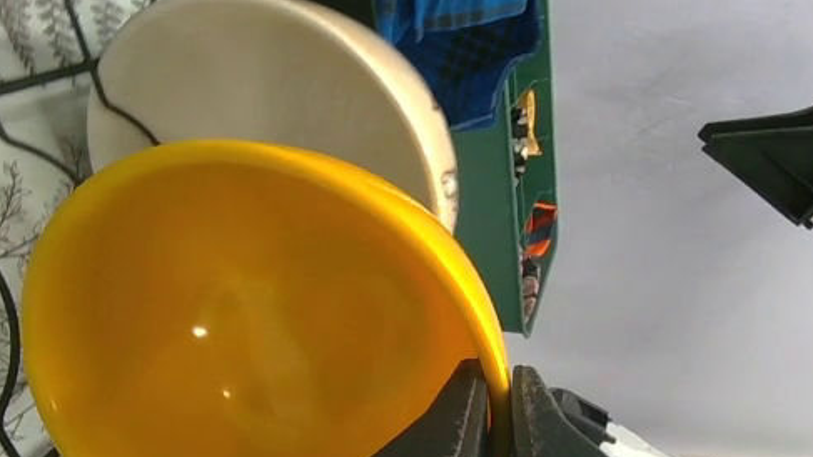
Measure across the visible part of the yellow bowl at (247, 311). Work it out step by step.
Real span: about 9.9 cm
Opposite edges: (24, 306), (499, 332)
Apparent span = sqrt((499 - 24)^2 + (332 - 306)^2) = 476 px
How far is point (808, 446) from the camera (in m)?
0.83
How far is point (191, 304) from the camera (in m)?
0.17
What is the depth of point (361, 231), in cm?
16.1
